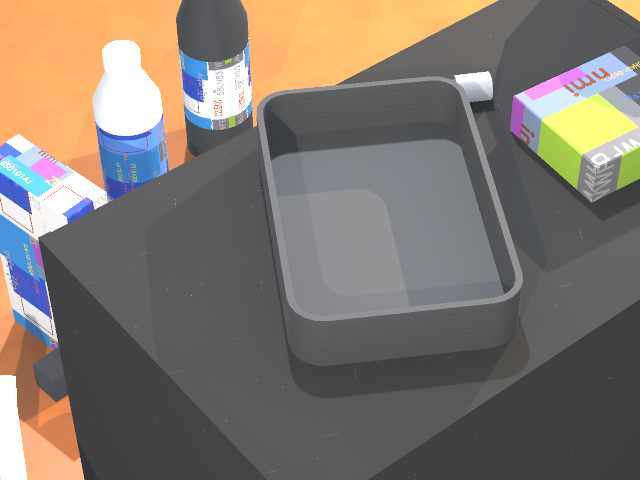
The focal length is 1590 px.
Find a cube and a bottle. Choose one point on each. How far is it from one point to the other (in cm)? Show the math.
Cube: at (51, 375), depth ≈ 120.5 cm
Bottle: at (128, 121), depth ≈ 127.9 cm
Offset in the image plane ≈ 20.4 cm
Depth offset = 127.9 − 120.5 = 7.4 cm
Straight-line distance = √(offset in the image plane² + depth offset²) = √(20.4² + 7.4²) = 21.7 cm
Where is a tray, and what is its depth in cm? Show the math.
Pixel: (385, 222)
Edge pixels: (271, 237), (499, 201)
Apparent span = √((499 − 271)² + (237 − 201)²) = 231 px
True span ≈ 13.2 cm
Distance = focal length × true span / apparent span = 1590 × 13.2 / 231 = 90.9 cm
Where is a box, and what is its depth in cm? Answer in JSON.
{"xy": [586, 123], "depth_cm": 96.9}
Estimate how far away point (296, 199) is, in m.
0.962
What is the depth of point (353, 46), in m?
1.522
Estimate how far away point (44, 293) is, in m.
1.205
